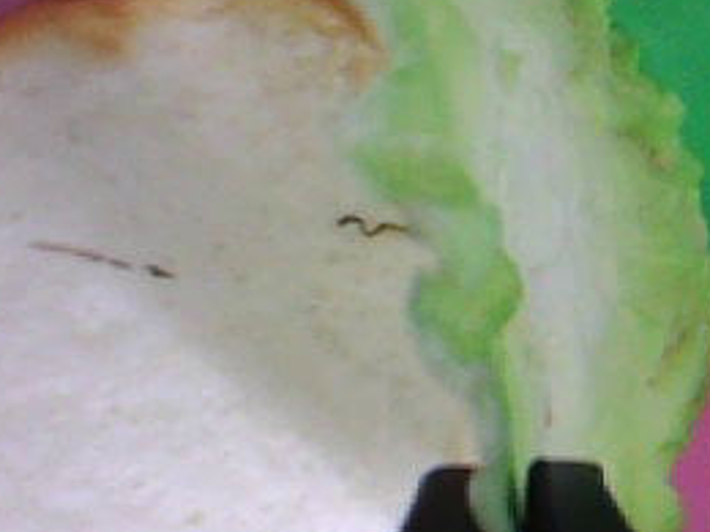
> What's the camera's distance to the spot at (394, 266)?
Around 19.0 cm.
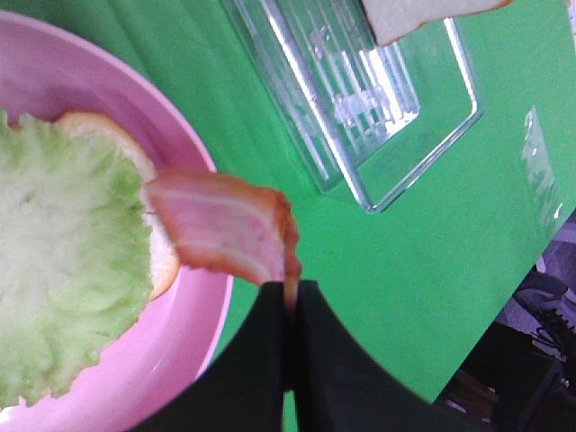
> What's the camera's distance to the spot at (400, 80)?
Around 32.8 cm.
